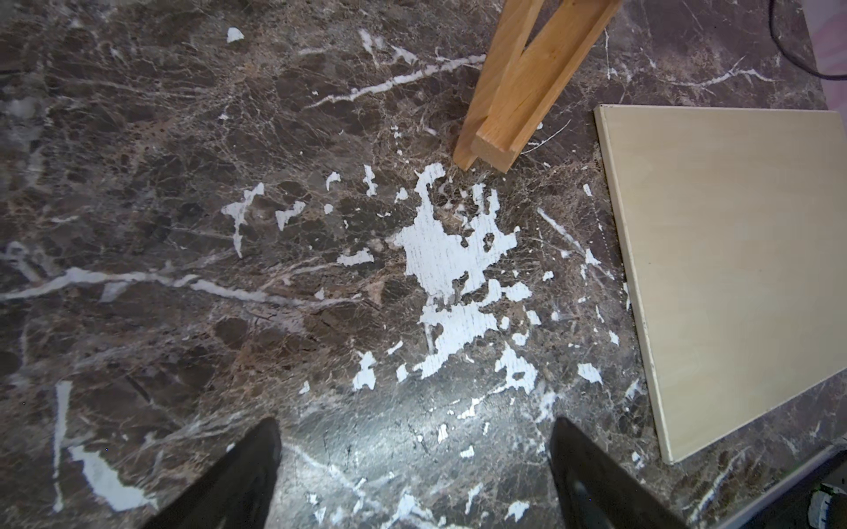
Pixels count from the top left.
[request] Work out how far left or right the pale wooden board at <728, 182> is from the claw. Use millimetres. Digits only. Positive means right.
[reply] 334
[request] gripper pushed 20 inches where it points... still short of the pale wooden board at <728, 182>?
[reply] no
